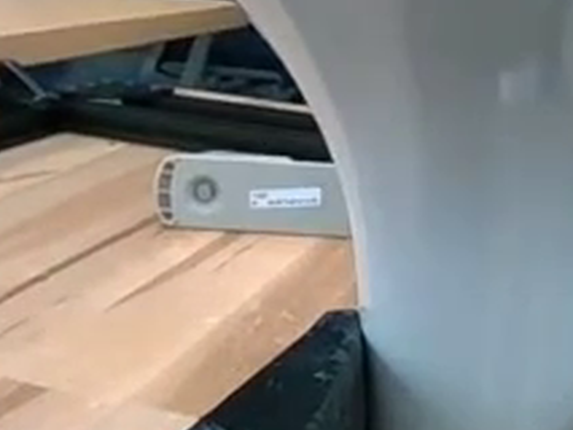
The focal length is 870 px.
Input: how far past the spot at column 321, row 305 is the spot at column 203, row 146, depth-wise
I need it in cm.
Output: 21.5 cm
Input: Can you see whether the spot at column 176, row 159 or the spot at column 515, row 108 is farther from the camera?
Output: the spot at column 176, row 159
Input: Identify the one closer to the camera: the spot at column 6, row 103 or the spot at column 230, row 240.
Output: the spot at column 230, row 240
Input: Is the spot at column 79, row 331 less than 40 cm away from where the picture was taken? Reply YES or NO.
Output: YES
